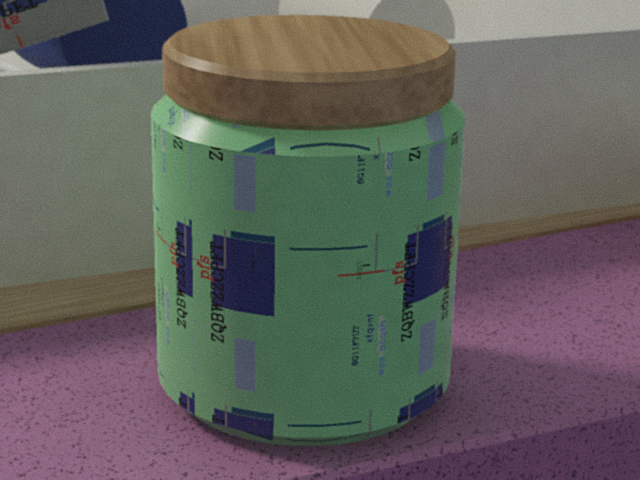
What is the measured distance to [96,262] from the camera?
0.47m

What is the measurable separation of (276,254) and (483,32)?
1.797 ft

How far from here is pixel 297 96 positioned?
0.33m

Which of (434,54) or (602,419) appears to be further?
(602,419)

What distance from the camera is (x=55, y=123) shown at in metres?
0.45

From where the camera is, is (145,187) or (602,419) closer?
(602,419)

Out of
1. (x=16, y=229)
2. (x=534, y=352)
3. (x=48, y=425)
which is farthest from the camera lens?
(x=16, y=229)

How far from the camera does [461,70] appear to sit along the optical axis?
505mm

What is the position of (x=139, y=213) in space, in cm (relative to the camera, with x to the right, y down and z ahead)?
(-6.5, -0.9, 47.2)

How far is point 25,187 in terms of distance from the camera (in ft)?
1.48

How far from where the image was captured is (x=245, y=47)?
13.85 inches

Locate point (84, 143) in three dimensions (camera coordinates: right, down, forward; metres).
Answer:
(-0.081, -0.033, 0.455)

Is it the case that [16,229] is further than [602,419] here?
Yes

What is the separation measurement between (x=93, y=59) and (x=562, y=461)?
0.34 metres

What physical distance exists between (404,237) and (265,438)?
0.223ft

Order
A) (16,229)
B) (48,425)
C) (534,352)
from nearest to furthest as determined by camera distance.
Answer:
(48,425) < (534,352) < (16,229)

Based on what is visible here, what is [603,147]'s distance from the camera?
544 mm

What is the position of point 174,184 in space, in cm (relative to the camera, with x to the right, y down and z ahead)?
(-3.9, -1.5, 34.9)

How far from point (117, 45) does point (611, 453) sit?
1.138ft

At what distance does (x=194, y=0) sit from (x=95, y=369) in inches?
19.70

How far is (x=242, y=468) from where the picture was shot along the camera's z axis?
1.152 ft

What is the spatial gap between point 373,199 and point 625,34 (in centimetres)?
23.4

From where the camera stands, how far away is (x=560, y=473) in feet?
1.26
